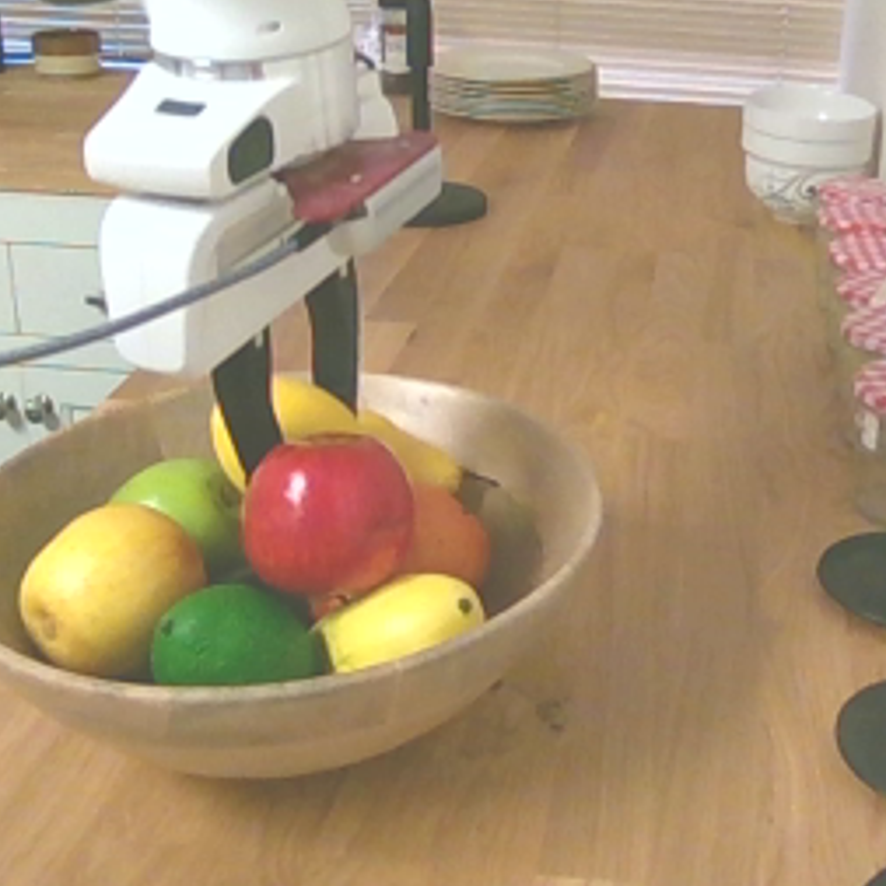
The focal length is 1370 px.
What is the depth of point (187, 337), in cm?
56.8
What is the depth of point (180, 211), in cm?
55.5
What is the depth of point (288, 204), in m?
0.632
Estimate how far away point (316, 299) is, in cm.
69.5
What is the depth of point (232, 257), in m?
0.593
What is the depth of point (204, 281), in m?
0.576
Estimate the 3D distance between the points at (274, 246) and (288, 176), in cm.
3.4
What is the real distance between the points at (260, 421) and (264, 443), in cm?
1.4
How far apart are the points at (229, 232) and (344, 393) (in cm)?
14.9
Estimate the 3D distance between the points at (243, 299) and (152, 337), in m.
0.048
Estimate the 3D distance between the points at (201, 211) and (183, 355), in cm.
6.2
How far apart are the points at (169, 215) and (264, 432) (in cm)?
13.9
